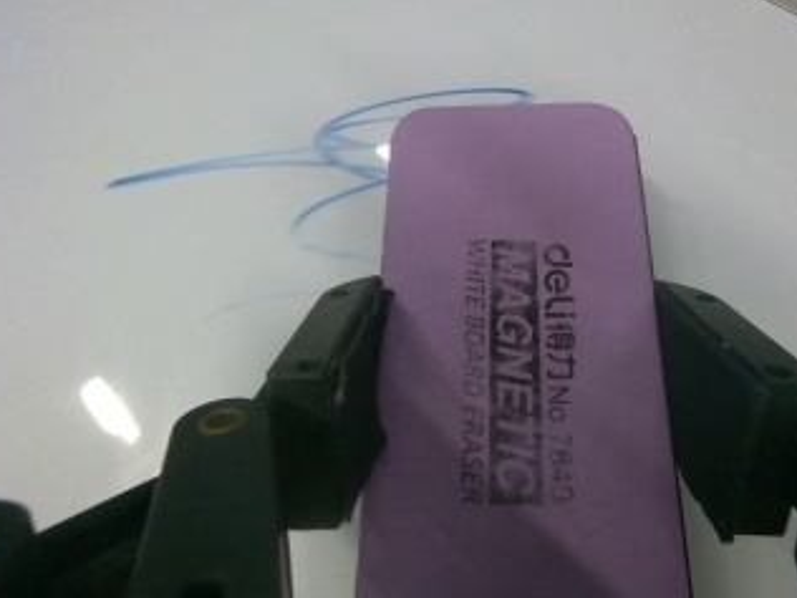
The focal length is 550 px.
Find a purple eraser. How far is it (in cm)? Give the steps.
Location: (523, 503)
Edges: (384, 350), (659, 350)
Size in pixels = 659 - 384 = 275 px
True size ≈ 4.3 cm
Distance from the camera = focal length · true size / size in pixels = 550 · 4.3 / 275 = 8.6 cm
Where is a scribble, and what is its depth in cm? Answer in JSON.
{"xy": [349, 137], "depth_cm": 14.9}
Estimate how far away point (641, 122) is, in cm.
14.5
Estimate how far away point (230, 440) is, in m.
0.060
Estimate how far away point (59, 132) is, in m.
0.156
